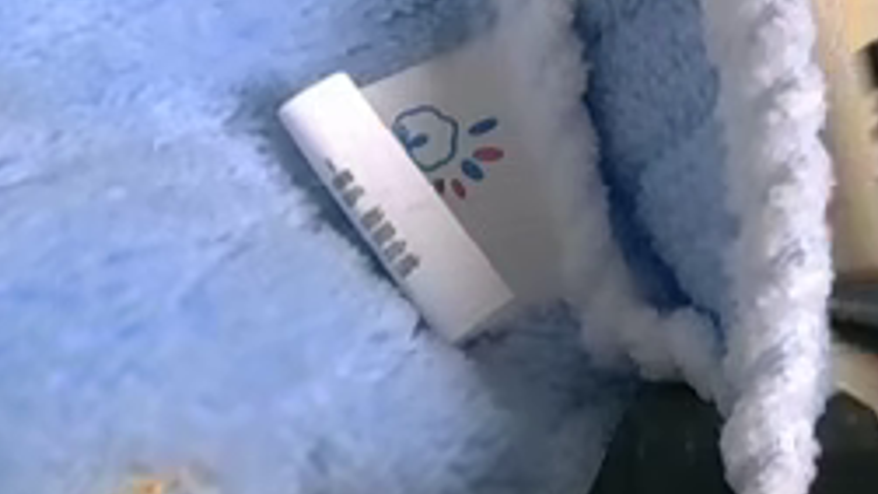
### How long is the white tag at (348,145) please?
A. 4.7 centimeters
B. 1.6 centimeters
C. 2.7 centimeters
C

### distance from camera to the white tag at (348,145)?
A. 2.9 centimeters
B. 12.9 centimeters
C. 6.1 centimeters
B

